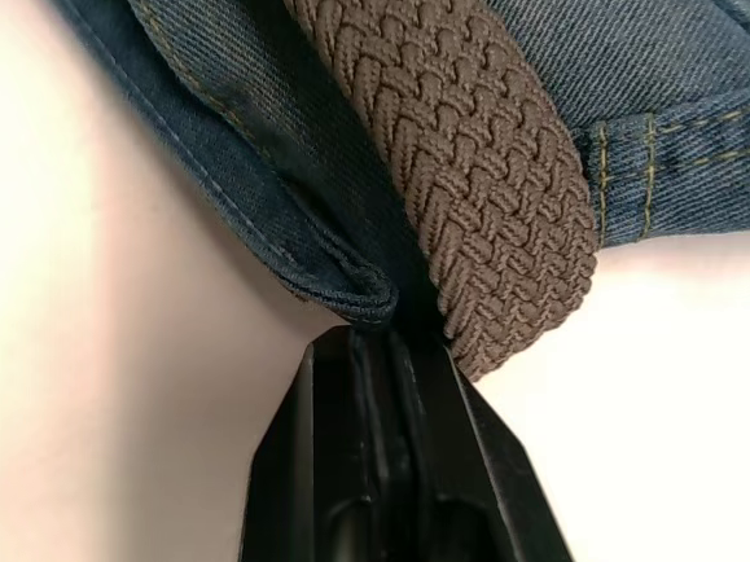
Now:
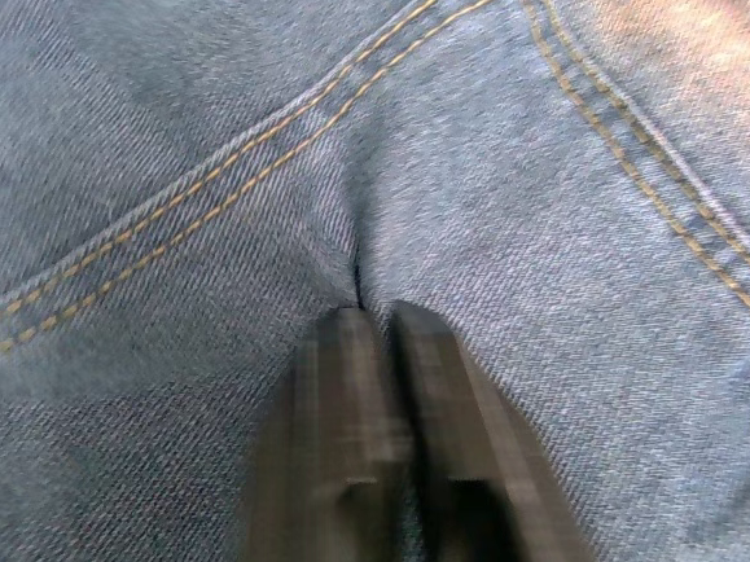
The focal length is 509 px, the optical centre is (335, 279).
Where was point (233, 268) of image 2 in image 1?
out of view
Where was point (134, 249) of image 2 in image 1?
out of view
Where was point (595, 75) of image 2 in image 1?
out of view
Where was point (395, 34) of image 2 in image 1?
out of view
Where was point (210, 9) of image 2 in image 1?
out of view
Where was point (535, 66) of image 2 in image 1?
out of view
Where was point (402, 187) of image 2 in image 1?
out of view
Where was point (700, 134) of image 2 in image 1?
out of view
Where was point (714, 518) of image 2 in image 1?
out of view
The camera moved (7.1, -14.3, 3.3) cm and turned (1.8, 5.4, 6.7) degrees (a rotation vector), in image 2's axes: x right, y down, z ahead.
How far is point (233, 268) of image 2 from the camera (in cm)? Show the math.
Same point in image 1: out of view, so can't triangulate
Depth ≈ 9.5 cm
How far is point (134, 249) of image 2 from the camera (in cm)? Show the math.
Same point in image 1: out of view, so can't triangulate
Depth ≈ 9.1 cm
